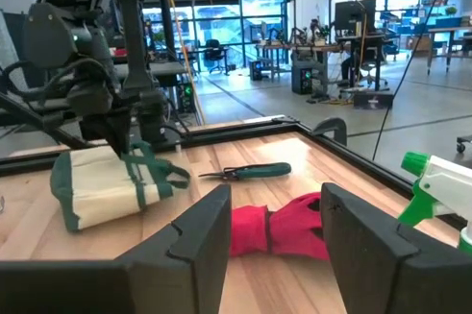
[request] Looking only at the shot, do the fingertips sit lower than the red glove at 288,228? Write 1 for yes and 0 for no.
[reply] 0.
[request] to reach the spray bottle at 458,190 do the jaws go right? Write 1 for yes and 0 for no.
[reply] 1
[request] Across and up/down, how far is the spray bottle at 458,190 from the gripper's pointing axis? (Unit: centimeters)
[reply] Move the gripper 12.2 centimeters right and 4.1 centimeters down.
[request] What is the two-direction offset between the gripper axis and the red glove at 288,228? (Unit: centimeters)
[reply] Aligning the claw with the red glove at 288,228 in the end effector's frame takes 3.4 centimeters right and 15.6 centimeters down.
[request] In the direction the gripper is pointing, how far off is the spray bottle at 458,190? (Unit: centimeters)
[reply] That'd be 7.8 centimeters.
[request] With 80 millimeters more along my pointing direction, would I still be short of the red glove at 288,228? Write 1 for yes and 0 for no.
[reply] 1
